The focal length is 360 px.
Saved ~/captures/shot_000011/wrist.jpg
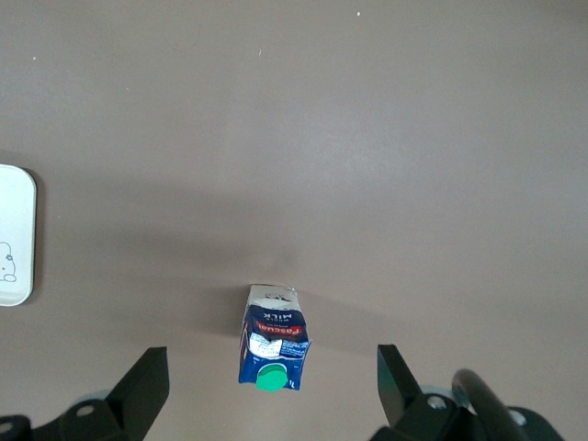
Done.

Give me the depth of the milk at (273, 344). 0.383 m
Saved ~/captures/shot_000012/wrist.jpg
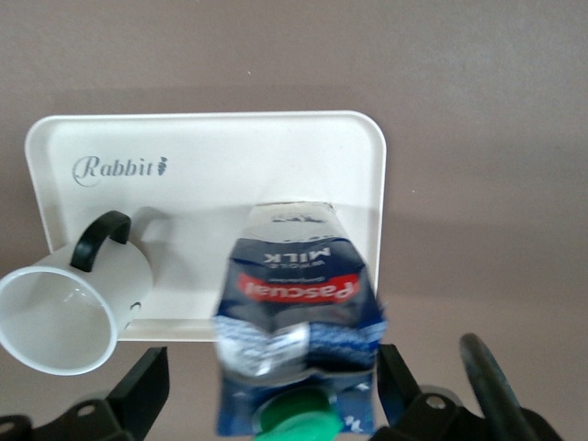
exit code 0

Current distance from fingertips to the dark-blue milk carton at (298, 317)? 0.034 m
